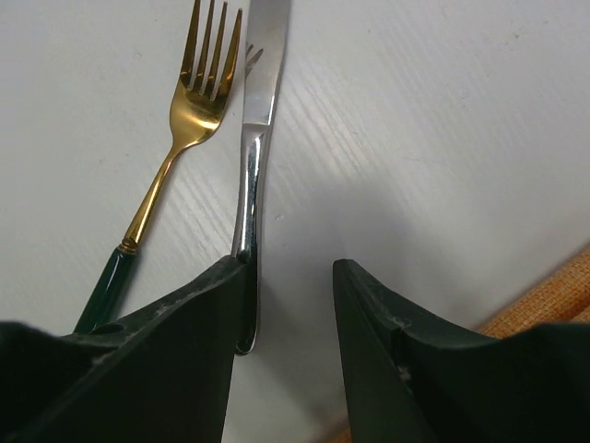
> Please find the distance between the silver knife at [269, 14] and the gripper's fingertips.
Estimated at 10.4 cm.
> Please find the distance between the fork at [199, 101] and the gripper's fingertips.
Estimated at 7.8 cm.
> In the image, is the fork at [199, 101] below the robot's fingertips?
No.
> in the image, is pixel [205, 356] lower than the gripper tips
Yes.
